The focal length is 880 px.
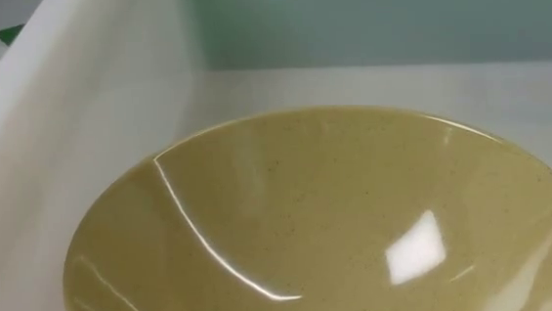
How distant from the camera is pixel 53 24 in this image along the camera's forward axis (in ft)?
1.524

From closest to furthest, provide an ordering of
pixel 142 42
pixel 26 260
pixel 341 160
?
pixel 26 260 → pixel 341 160 → pixel 142 42

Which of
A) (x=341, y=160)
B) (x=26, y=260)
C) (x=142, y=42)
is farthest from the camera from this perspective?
(x=142, y=42)

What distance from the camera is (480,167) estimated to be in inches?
17.56

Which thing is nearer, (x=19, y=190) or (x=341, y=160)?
(x=19, y=190)

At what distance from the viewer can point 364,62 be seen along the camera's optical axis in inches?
27.50

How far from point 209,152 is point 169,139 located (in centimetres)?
17.1

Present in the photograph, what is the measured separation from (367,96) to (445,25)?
0.084 m

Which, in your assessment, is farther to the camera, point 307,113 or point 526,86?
point 526,86

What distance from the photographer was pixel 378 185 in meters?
0.468

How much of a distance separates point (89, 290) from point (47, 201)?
0.062 meters

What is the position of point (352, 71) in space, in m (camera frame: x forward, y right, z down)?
(0.698, 0.060, -0.066)

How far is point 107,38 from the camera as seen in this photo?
0.516m

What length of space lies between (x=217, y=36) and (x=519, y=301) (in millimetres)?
383

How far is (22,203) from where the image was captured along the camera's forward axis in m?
0.392

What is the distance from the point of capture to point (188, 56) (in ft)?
2.269

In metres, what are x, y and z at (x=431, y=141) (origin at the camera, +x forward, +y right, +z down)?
(0.463, 0.082, -0.008)

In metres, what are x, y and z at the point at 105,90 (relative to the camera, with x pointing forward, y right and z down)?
(0.504, -0.094, -0.036)

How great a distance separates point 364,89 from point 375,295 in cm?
26.1

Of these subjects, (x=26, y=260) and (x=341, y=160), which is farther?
(x=341, y=160)

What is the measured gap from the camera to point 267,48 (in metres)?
0.702

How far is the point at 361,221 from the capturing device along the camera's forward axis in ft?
1.525

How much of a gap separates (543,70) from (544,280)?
32.8 cm
